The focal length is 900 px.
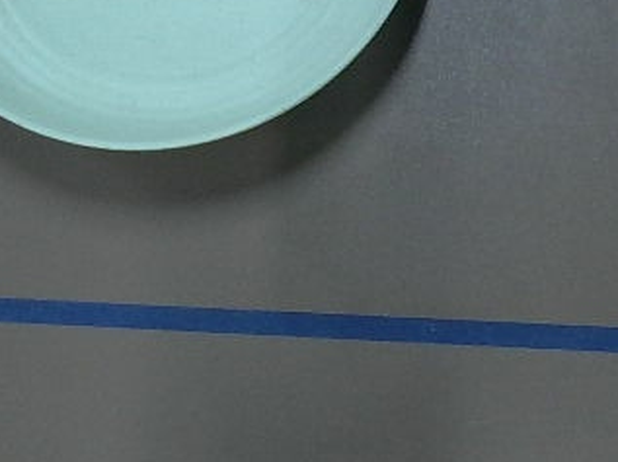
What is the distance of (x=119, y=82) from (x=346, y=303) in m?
0.13

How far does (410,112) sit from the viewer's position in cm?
37.5

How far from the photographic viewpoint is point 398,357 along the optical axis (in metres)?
0.36

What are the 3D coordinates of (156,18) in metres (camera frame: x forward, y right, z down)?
(0.397, -0.063, -0.089)

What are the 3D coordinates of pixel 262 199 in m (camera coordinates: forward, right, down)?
(0.380, -0.019, -0.013)

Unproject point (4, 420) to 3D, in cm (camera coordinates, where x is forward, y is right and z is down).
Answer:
(38.3, -12.4, 7.8)

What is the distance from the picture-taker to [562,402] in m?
0.34

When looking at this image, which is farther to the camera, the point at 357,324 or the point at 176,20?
the point at 176,20

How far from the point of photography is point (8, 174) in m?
0.40

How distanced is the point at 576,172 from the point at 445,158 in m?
0.05

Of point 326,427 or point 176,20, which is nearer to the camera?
point 326,427

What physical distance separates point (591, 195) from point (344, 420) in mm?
135

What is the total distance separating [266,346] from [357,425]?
0.163ft

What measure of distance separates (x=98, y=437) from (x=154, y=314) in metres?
0.06

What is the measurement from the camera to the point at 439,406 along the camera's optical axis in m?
0.35

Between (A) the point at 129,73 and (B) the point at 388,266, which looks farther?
(A) the point at 129,73

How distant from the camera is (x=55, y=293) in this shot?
0.39 metres

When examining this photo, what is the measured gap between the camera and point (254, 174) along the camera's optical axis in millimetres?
382

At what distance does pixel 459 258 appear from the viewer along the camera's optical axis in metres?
0.36

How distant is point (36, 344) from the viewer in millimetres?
387

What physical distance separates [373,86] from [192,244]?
0.10 meters
